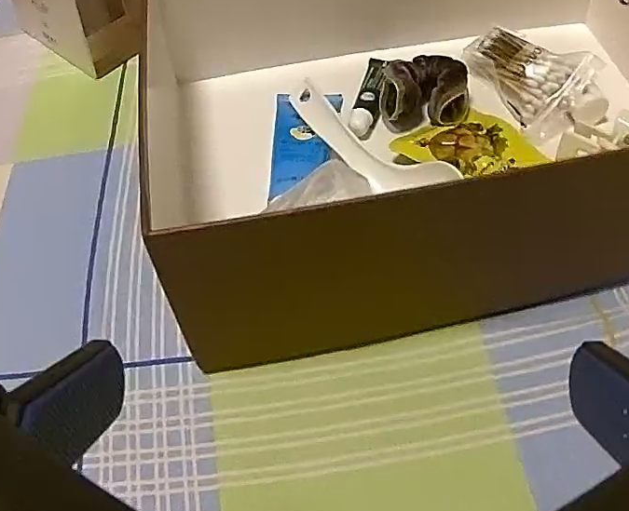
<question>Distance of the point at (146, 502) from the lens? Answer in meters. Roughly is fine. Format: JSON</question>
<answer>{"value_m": 0.32}</answer>
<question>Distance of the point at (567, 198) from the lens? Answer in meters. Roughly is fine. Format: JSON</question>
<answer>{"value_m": 0.30}</answer>
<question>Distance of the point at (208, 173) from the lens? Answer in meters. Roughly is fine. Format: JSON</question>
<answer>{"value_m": 0.45}</answer>
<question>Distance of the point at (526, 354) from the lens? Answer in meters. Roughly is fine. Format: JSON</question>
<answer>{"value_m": 0.36}</answer>
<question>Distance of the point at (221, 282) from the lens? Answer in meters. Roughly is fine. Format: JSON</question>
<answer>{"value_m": 0.30}</answer>
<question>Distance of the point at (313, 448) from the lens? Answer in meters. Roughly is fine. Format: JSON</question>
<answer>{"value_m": 0.34}</answer>
